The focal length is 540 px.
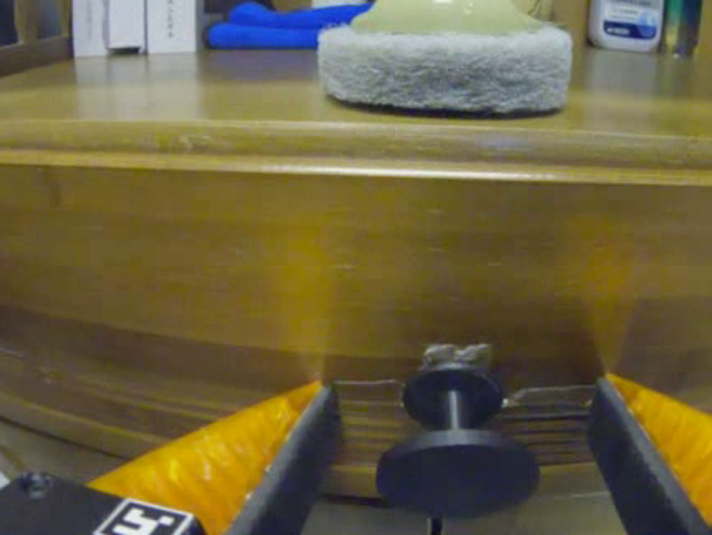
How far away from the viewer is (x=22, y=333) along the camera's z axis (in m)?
0.164

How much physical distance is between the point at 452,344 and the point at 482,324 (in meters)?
0.010

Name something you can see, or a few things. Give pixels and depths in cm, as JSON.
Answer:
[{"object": "bench", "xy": [50, 115], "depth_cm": 13.1}, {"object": "closed drawer", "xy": [432, 271], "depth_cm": 12.3}]

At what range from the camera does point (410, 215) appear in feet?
0.378

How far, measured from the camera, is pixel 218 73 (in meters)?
0.196

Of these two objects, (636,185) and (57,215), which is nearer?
(636,185)

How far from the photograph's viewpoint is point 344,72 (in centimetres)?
12.8

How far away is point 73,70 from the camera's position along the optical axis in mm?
240

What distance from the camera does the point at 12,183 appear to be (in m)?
0.128

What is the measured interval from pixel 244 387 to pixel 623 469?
0.107 meters

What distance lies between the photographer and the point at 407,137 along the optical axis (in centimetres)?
11.2

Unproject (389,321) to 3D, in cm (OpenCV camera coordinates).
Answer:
(0.8, 1.5, 13.3)

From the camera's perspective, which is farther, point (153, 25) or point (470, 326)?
point (153, 25)

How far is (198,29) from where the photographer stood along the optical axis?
0.960 ft

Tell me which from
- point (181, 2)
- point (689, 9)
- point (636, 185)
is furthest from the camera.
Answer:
point (689, 9)

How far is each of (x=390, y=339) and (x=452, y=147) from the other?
0.191 ft

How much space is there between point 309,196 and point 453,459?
74mm

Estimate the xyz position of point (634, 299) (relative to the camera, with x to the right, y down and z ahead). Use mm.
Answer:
(69, 11, 121)
